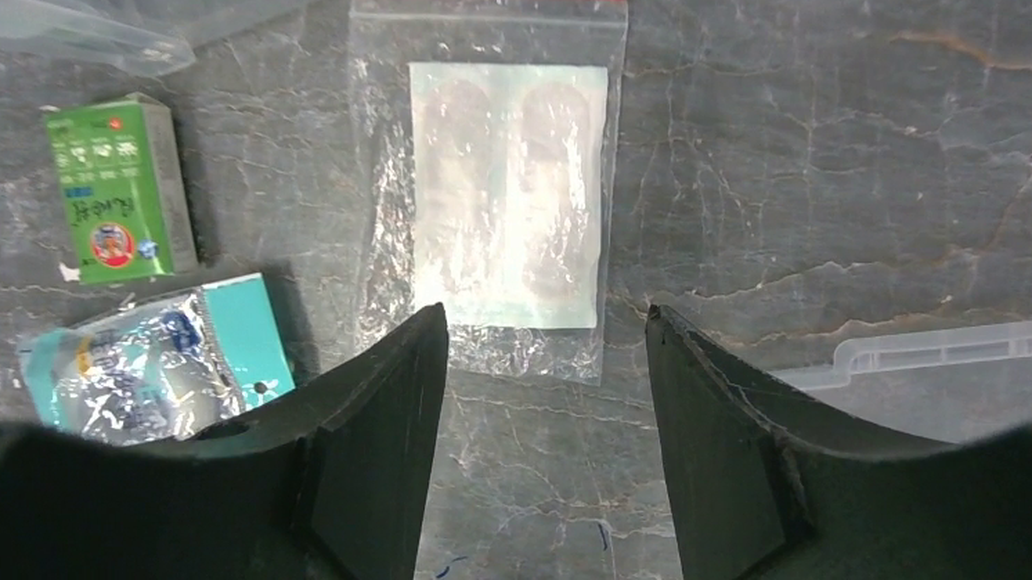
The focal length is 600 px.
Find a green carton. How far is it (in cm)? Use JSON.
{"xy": [112, 137], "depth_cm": 18.9}
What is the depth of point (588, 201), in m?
0.201
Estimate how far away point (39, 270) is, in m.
0.219
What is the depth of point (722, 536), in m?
0.084
